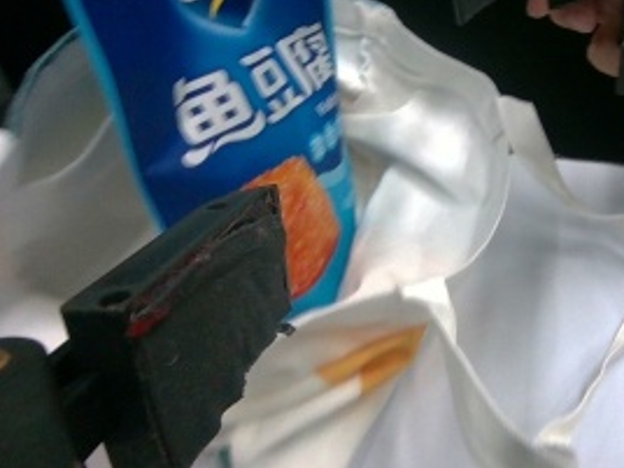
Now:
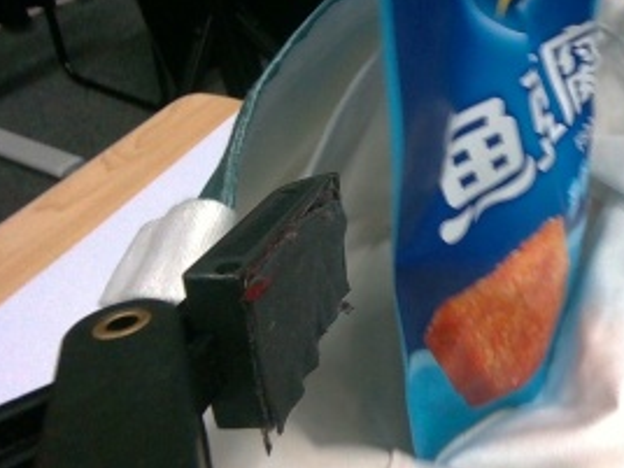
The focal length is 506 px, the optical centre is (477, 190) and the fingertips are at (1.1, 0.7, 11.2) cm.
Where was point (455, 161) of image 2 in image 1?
[192, 113]
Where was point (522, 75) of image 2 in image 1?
[242, 57]
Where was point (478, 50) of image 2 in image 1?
[197, 40]
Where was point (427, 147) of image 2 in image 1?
[153, 101]
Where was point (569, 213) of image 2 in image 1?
[313, 155]
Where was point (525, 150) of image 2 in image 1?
[253, 106]
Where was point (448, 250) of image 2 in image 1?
[190, 171]
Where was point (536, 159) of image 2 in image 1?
[267, 113]
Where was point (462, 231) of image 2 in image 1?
[201, 159]
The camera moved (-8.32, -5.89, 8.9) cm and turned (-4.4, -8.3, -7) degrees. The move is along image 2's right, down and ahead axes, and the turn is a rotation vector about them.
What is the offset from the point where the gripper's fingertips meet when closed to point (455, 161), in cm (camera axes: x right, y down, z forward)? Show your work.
Match in image 1: (192, 113)
Lens distortion: small
With the camera's turn undone = (192, 113) rotated by (4.4, 8.3, 7) degrees = (291, 51)
Parallax in x = 291 - 455 = -164 px
Pixels from centre = 291 - 477 = -186 px
Depth = (focal length * move right - pixels from centre * move ahead) / parallax = (506 * (-8.32) - (-186) * 8.9) / (-164) = (-4209.92 - (-1655.4)) / (-164) = -2554.52 / (-164) = 15.6 cm
Right of the camera = (x - centre x) * depth / focal length = (455 - 477) * 15.6 / 506 = -0.7 cm
Down from the camera = (y - centre y) * depth / focal length = (161 - 190) * 15.6 / 506 = -0.9 cm
Offset = (right, down, depth) - fingertips = (-0.7, -0.9, 15.6) - (1.1, 0.7, 11.2) = (-1.8, -1.6, 4.4) cm
If I closed now, would that point be between the fingertips? no
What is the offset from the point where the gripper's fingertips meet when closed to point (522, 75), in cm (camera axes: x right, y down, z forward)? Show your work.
Match in image 1: (242, 57)
Lens distortion: small
With the camera's turn undone = (242, 57) rotated by (4.4, 8.3, 7) degrees = (341, 0)
Parallax in x = 341 - 522 = -181 px
Pixels from centre = 341 - 477 = -136 px
Depth = (focal length * move right - pixels from centre * move ahead) / parallax = (506 * (-8.32) - (-136) * 8.9) / (-181) = (-4209.92 - (-1210.4)) / (-181) = -2999.52 / (-181) = 16.6 cm
Right of the camera = (x - centre x) * depth / focal length = (522 - 477) * 16.6 / 506 = 1.5 cm
Down from the camera = (y - centre y) * depth / focal length = (75 - 190) * 16.6 / 506 = -3.8 cm
Offset = (right, down, depth) - fingertips = (1.5, -3.8, 16.6) - (1.1, 0.7, 11.2) = (0.4, -4.5, 5.4) cm
If I closed now, would that point be between the fingertips? no
